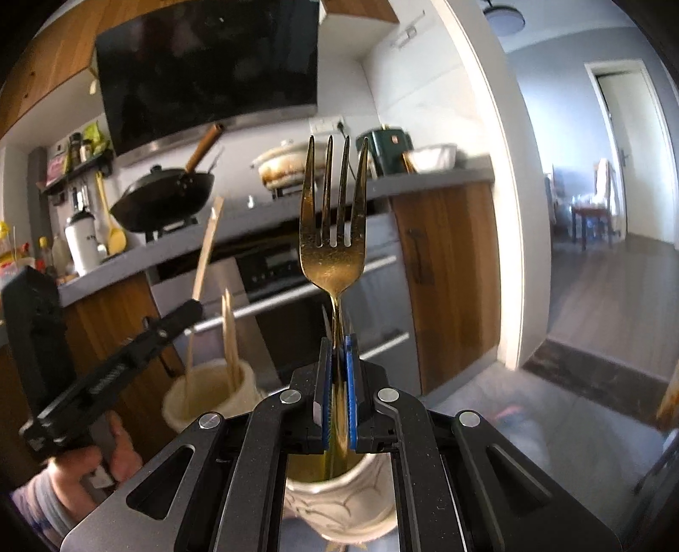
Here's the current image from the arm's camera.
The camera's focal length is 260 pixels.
In this image, the depth of the spot at (x=299, y=335) is roughly 59.0 cm.
In this image, the depth of the spot at (x=230, y=340) is roughly 19.4 cm.
In this image, the depth of the gold fork at pixel (x=333, y=266) is roughly 14.7 cm.
In this image, the depth of the spot at (x=229, y=175) is roughly 97.3 cm.
